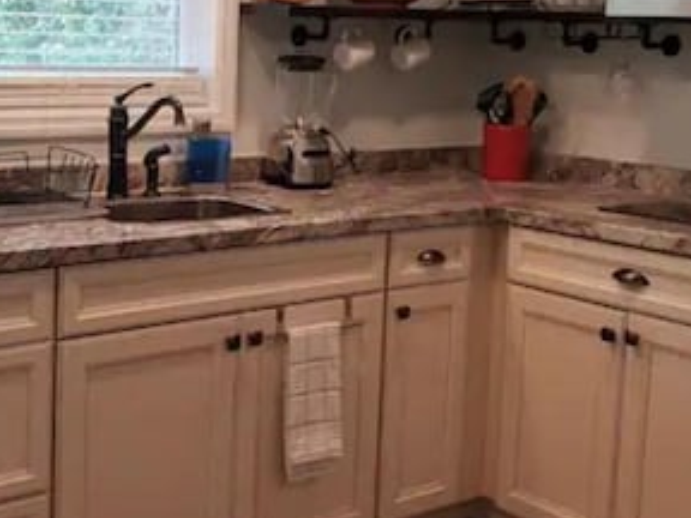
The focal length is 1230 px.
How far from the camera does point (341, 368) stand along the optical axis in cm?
290

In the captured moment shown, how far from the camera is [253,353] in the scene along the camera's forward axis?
8.92ft

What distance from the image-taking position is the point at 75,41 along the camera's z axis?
3.08 m

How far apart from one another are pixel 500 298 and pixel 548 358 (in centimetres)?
20

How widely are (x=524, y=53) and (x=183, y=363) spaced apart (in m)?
1.75

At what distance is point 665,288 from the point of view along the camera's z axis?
9.25 ft

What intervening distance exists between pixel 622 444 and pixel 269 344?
0.88 metres

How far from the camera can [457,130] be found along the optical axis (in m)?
3.89

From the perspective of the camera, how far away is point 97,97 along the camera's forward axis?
309 cm

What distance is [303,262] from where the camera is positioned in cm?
279

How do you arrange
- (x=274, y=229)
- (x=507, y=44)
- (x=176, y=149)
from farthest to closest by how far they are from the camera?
(x=507, y=44) → (x=176, y=149) → (x=274, y=229)

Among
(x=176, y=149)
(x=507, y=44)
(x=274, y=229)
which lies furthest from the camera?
(x=507, y=44)

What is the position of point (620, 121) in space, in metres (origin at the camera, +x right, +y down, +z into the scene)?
(0.79, -0.40, 3.59)

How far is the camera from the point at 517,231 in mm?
3115

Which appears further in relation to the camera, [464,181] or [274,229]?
[464,181]

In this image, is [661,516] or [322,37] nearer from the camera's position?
[661,516]

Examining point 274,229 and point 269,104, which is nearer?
point 274,229

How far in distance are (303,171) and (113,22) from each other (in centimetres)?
63

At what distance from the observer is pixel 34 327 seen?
235cm

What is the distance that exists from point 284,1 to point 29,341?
1.30 meters

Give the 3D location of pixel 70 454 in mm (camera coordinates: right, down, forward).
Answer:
(-552, 393, 2449)

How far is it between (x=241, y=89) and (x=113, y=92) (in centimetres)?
38

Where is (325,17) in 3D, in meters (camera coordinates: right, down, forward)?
(-0.06, -0.67, 3.40)
